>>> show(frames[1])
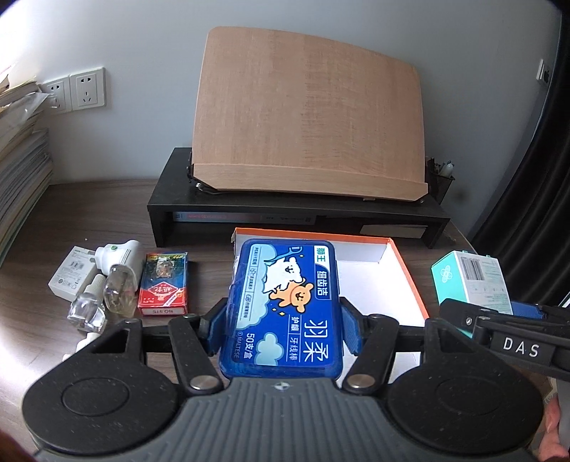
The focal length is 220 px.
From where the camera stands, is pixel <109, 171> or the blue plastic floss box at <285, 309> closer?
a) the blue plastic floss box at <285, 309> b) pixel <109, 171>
a)
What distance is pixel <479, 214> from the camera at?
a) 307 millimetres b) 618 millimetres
b)
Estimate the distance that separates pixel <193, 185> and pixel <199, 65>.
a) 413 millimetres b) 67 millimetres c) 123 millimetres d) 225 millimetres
d)
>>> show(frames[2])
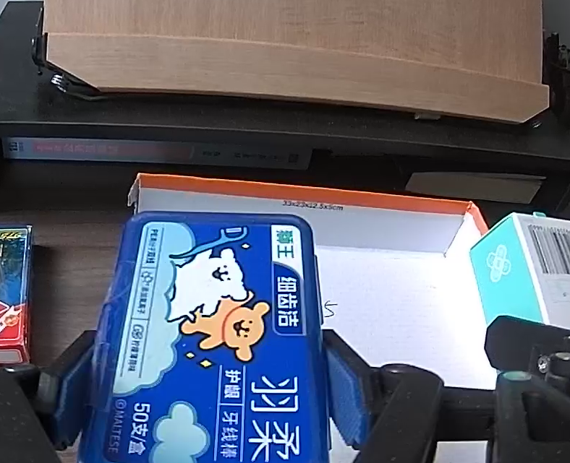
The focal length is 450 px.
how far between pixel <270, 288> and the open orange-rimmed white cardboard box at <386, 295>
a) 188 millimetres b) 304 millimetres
a)
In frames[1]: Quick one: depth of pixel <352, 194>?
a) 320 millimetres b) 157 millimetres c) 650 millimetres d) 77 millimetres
a)
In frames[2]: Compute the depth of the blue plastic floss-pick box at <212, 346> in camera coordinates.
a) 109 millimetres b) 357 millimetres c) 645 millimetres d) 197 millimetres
a)
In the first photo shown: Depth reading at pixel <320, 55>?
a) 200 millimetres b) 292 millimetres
b)
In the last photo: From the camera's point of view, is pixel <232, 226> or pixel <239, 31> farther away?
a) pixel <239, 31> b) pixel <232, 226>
a)
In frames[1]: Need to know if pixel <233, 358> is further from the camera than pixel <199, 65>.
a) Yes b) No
b)
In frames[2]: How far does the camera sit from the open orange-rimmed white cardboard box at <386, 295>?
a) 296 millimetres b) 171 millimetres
a)
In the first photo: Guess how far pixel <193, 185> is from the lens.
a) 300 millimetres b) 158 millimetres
a)
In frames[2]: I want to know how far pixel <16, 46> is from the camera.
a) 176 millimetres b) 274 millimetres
b)
